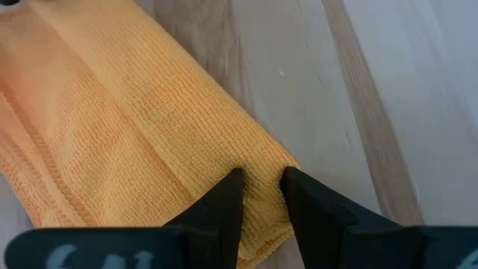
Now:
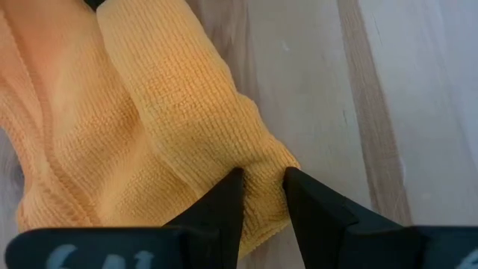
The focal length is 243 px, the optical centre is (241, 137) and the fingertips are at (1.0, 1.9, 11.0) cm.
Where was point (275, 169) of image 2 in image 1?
[275, 171]
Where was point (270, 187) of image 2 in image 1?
[273, 190]
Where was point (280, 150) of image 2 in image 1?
[278, 151]
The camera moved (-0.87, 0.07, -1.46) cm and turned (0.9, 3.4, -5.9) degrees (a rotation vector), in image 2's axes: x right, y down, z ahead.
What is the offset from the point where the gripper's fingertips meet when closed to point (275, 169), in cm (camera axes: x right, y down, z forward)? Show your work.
In image 1: (275, 171)
Lens distortion: small
Corrected for the turn = (275, 171) rotated by (-0.9, -3.4, 5.9) degrees = (257, 177)
Shift in x = 257 − 275 = -18 px
Pixels from centre = 257 − 241 = 16 px
Depth = (focal length × move right − pixels from centre × move ahead) ÷ shift = (243 × (-0.87) − 16 × (-1.46)) ÷ (-18) = (-211.41 − (-23.36)) ÷ (-18) = -188.05 ÷ (-18) = 10.4 cm
Right of the camera = (x − centre x) × depth ÷ focal length = (275 − 241) × 10.4 ÷ 243 = 1.5 cm
Down from the camera = (y − centre y) × depth ÷ focal length = (169 − 137) × 10.4 ÷ 243 = 1.4 cm
Offset = (right, down, depth) − fingertips = (1.5, 1.4, 10.4) − (1.0, 1.9, 11.0) = (0.5, -0.5, -0.6) cm
Between the fingers? yes
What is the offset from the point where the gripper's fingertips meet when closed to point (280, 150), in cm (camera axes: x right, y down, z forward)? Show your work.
In image 1: (278, 151)
Lens distortion: small
Corrected for the turn = (278, 151) rotated by (-0.9, -3.4, 5.9) degrees = (262, 158)
Shift in x = 262 − 280 = -18 px
Pixels from centre = 262 − 241 = 21 px
Depth = (focal length × move right − pixels from centre × move ahead) ÷ shift = (243 × (-0.87) − 21 × (-1.46)) ÷ (-18) = (-211.41 − (-30.66)) ÷ (-18) = -180.75 ÷ (-18) = 10.0 cm
Right of the camera = (x − centre x) × depth ÷ focal length = (280 − 241) × 10.0 ÷ 243 = 1.6 cm
Down from the camera = (y − centre y) × depth ÷ focal length = (150 − 137) × 10.0 ÷ 243 = 0.5 cm
Offset = (right, down, depth) − fingertips = (1.6, 0.5, 10.0) − (1.0, 1.9, 11.0) = (0.6, -1.4, -1.0) cm
Between the fingers? maybe
